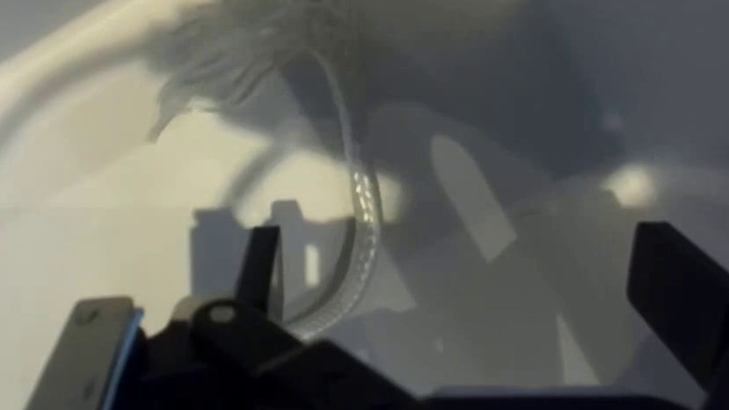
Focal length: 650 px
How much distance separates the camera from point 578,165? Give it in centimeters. 19.6 cm or so.
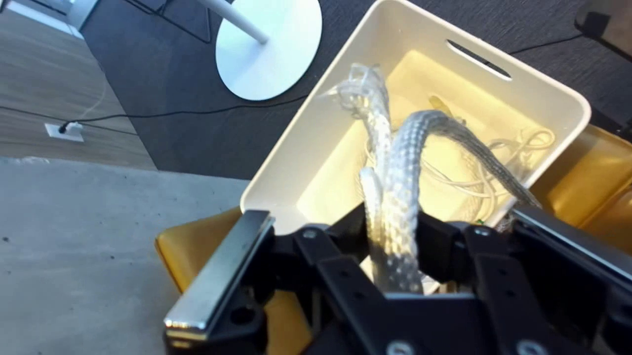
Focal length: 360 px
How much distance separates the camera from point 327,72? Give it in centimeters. 51.9 cm or so.
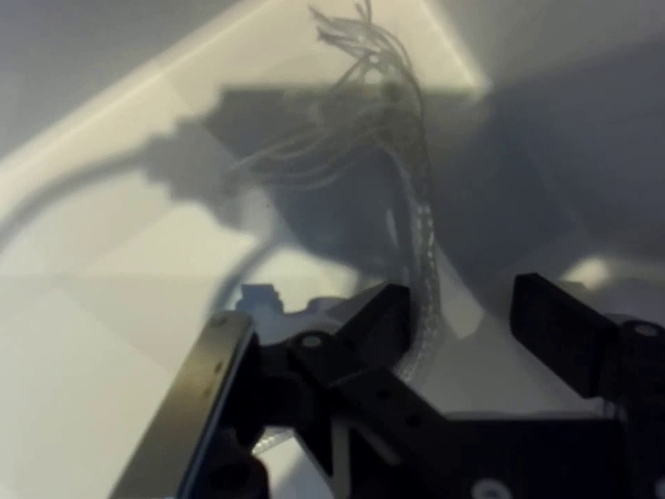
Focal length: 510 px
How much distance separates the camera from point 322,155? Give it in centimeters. 16.4 cm or so.
